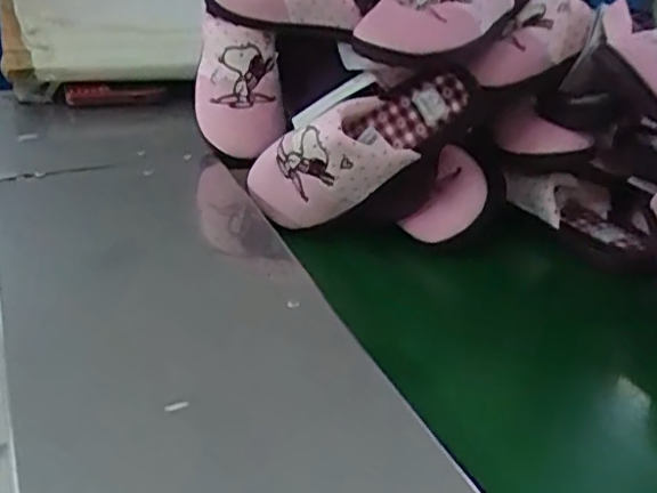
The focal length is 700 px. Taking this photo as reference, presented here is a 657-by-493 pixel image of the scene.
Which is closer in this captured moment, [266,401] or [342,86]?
[266,401]

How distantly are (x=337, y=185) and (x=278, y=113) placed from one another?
137mm

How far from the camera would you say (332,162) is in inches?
26.41

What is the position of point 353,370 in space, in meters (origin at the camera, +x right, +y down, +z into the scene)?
(0.017, 0.088, 0.494)

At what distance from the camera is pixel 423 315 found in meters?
0.735

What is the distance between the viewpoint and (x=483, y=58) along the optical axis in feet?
2.261

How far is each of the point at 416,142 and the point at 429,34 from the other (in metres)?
0.119

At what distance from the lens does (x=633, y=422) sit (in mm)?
682

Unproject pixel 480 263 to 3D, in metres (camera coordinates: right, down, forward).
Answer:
(0.163, 0.018, 0.747)

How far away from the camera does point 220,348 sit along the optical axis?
1.734ft

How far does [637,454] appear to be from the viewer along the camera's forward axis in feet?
2.255

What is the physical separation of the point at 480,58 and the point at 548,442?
15.78 inches

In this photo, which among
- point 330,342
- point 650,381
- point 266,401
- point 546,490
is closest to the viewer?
point 266,401

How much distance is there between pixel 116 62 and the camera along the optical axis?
0.938 m

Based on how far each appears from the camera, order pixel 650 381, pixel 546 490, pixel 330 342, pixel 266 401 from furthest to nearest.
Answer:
pixel 546 490
pixel 650 381
pixel 330 342
pixel 266 401

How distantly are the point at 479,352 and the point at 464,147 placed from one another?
0.224m

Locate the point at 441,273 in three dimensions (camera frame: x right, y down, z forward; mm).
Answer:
(120, 28, 737)

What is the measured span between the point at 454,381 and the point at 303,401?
12.73 inches

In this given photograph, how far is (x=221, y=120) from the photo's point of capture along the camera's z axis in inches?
30.17

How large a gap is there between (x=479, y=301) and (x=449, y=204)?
0.113 metres

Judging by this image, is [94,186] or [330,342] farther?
[94,186]

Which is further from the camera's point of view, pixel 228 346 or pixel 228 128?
pixel 228 128

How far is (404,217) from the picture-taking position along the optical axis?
2.450 ft
